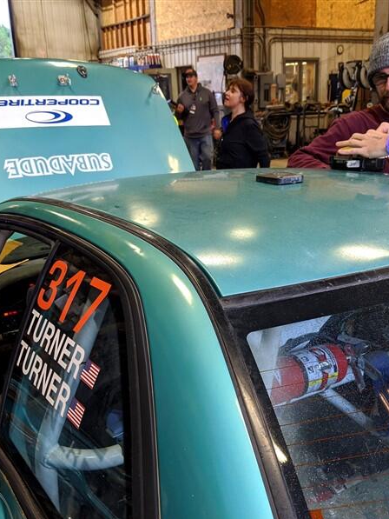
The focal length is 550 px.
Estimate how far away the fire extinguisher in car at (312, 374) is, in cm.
94.5
